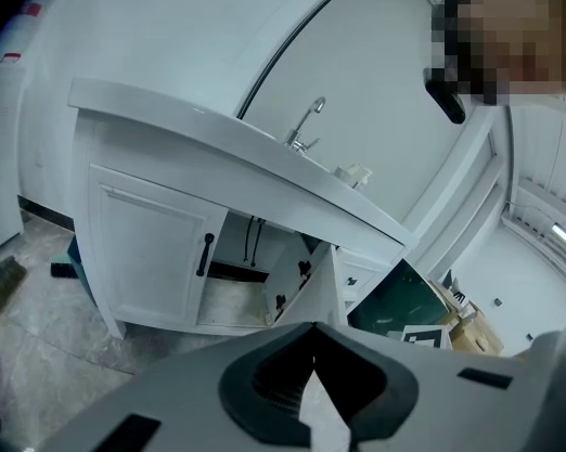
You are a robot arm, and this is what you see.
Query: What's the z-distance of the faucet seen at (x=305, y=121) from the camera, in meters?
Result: 0.612 meters
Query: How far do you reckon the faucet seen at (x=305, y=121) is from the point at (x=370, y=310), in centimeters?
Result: 112.4 centimeters
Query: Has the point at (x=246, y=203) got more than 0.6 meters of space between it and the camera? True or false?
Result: false
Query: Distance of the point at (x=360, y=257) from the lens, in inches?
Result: 17.8 inches
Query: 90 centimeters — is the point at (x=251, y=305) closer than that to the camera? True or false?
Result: true
